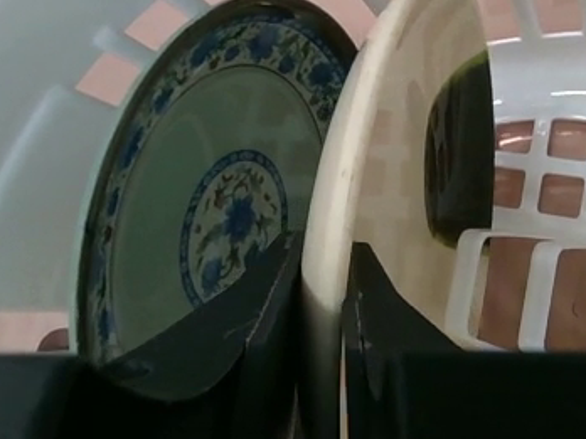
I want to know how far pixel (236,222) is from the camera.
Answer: Looks like 8.1 in.
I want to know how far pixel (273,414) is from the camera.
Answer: Looks like 4.3 in.
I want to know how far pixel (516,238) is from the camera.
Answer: Looks like 8.4 in.
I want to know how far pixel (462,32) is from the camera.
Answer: Looks like 6.7 in.
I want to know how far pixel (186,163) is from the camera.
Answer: Looks like 7.1 in.
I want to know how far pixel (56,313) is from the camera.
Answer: Looks like 9.0 in.
